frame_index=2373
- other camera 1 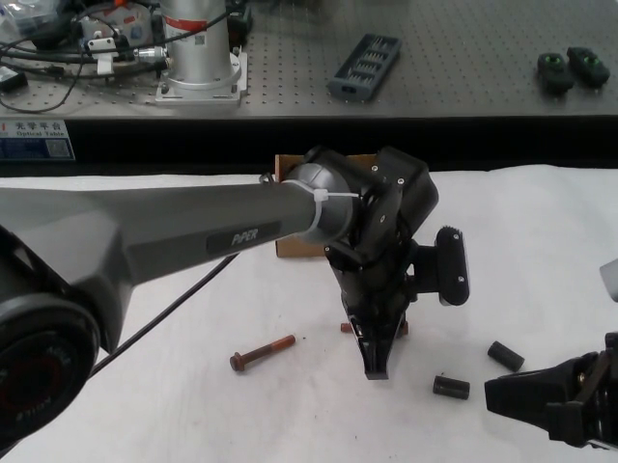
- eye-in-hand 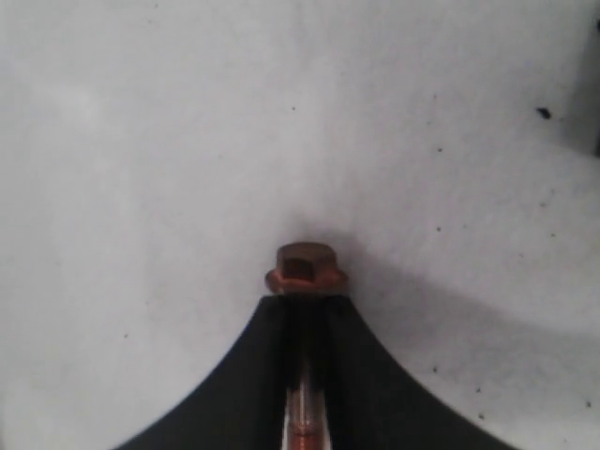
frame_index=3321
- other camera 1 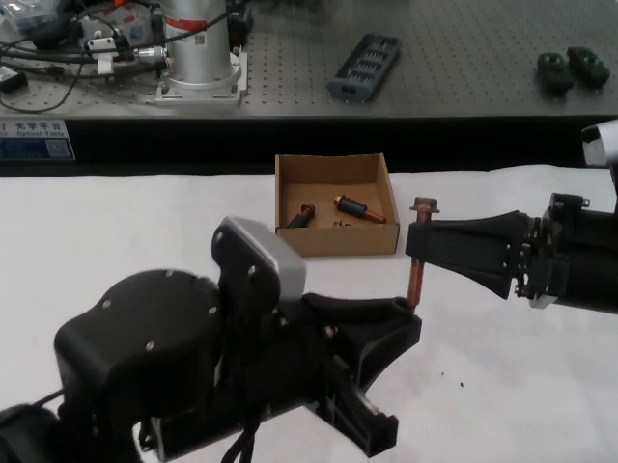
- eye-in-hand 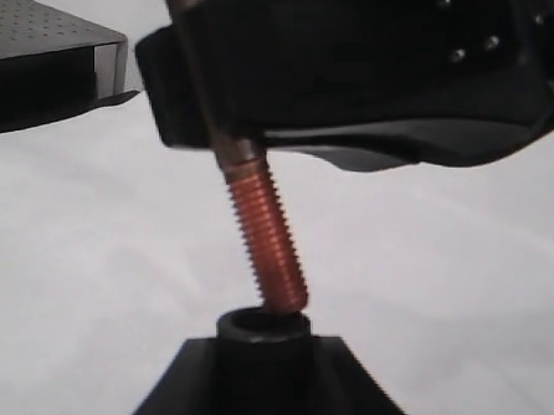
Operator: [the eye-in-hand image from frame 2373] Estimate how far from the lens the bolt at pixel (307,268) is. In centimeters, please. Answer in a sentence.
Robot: Its depth is about 10.9 centimetres.
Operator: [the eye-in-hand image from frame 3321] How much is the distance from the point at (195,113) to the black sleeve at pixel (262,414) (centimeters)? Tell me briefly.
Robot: About 5.3 centimetres, straight-line.
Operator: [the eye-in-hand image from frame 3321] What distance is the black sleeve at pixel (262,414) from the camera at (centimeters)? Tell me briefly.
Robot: About 10.6 centimetres from the camera.
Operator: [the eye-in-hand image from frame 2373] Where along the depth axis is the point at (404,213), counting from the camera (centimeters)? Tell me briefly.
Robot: 11.7 centimetres or so.
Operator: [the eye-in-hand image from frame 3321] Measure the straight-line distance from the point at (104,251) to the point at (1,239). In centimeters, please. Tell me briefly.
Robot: 7.5 centimetres
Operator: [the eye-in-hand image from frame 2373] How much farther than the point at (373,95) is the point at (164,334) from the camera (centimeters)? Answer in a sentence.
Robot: Depth difference is 2.2 centimetres.
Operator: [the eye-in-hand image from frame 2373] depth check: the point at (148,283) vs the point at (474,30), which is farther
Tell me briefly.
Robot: Looks like the point at (148,283).
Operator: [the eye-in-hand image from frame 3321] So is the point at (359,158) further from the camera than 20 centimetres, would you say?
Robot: no
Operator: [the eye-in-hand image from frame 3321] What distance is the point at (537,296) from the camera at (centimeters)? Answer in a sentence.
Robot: It's 56.2 centimetres away.
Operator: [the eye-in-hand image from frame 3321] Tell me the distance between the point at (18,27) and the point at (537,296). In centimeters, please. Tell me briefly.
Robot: Around 65.2 centimetres.
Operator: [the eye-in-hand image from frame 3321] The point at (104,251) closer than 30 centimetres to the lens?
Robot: no
